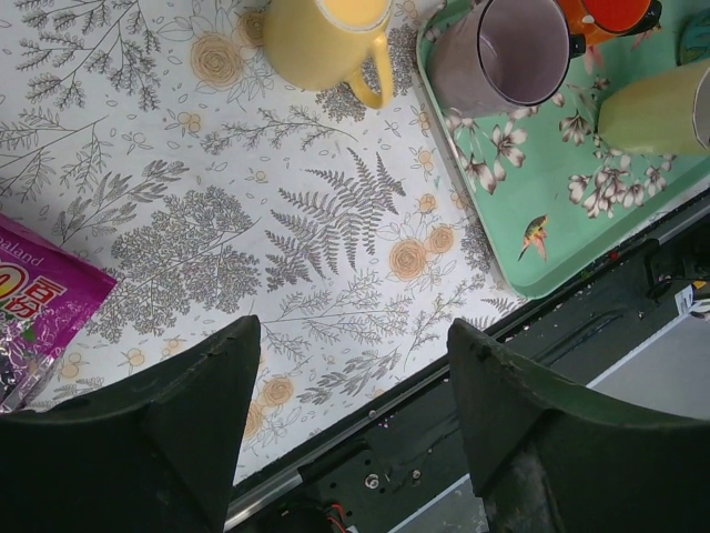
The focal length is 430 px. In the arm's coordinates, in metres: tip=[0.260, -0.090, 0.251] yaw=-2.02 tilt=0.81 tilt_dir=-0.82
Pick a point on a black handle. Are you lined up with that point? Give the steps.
Black handle: at (578, 43)
Where the gripper would land if lowered vertically: (254, 260)
Offset right in the image ≈ 0.257 m
Offset up in the image ≈ 0.184 m
Image right, in the arm's axes = (cos(yaw), sin(yaw)) = (cos(-2.02), sin(-2.02)) = (-0.434, -0.901)
Image up, in the arm's axes = (-sin(yaw), cos(yaw)) = (0.901, -0.434)
Move = offset right · image right + offset up · image up = 0.257 · (-0.434, -0.901) + 0.184 · (0.901, -0.434) = (0.054, -0.311) m
Target = tip + move = (0.260, -0.090) + (0.054, -0.311) = (0.314, -0.401) m
Distance to move = √(0.054² + (-0.311)²) = 0.316 m
Lined up (within 0.02 m)? 0.316 ≥ 0.02, so no
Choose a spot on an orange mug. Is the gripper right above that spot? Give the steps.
Orange mug: at (602, 21)
Where the gripper would land if lowered vertically: (254, 260)
Offset right in the image ≈ 0.269 m
Offset up in the image ≈ 0.198 m
Image right, in the arm's axes = (cos(yaw), sin(yaw)) = (cos(-2.02), sin(-2.02)) = (-0.434, -0.901)
Image up, in the arm's axes = (-sin(yaw), cos(yaw)) = (0.901, -0.434)
Move = offset right · image right + offset up · image up = 0.269 · (-0.434, -0.901) + 0.198 · (0.901, -0.434) = (0.062, -0.328) m
Target = tip + move = (0.260, -0.090) + (0.062, -0.328) = (0.322, -0.418) m
Distance to move = √(0.062² + (-0.328)²) = 0.334 m
Lined up (within 0.02 m)? 0.334 ≥ 0.02, so no
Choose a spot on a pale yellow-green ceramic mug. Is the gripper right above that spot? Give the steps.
Pale yellow-green ceramic mug: at (318, 41)
Where the gripper would land if lowered vertically: (254, 260)
Offset right in the image ≈ 0.032 m
Offset up in the image ≈ 0.152 m
Image right, in the arm's axes = (cos(yaw), sin(yaw)) = (cos(-2.02), sin(-2.02)) = (-0.434, -0.901)
Image up, in the arm's axes = (-sin(yaw), cos(yaw)) = (0.901, -0.434)
Move = offset right · image right + offset up · image up = 0.032 · (-0.434, -0.901) + 0.152 · (0.901, -0.434) = (0.123, -0.095) m
Target = tip + move = (0.260, -0.090) + (0.123, -0.095) = (0.383, -0.185) m
Distance to move = √(0.123² + (-0.095)²) = 0.155 m
Lined up (within 0.02 m)? 0.155 ≥ 0.02, so no
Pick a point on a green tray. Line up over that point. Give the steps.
Green tray: at (575, 188)
Where the gripper would land if lowered vertically: (254, 260)
Offset right in the image ≈ 0.349 m
Offset up in the image ≈ 0.072 m
Image right, in the arm's axes = (cos(yaw), sin(yaw)) = (cos(-2.02), sin(-2.02)) = (-0.434, -0.901)
Image up, in the arm's axes = (-sin(yaw), cos(yaw)) = (0.901, -0.434)
Move = offset right · image right + offset up · image up = 0.349 · (-0.434, -0.901) + 0.072 · (0.901, -0.434) = (-0.087, -0.346) m
Target = tip + move = (0.260, -0.090) + (-0.087, -0.346) = (0.173, -0.436) m
Distance to move = √((-0.087)² + (-0.346)²) = 0.357 m
Already lined up (within 0.02 m)? 0.357 ≥ 0.02, so no
